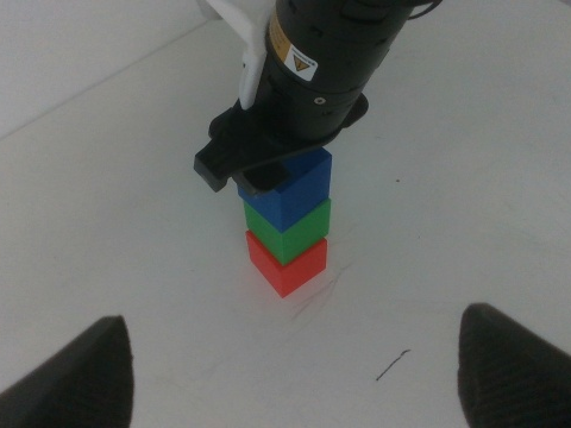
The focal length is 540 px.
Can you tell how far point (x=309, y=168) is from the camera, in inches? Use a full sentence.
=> Point (x=309, y=168) sits 13.8in from the camera.
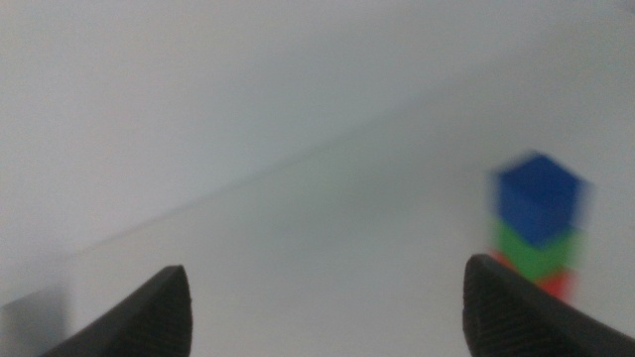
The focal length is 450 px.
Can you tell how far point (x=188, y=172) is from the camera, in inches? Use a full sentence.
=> Point (x=188, y=172) sits 25.2in from the camera.
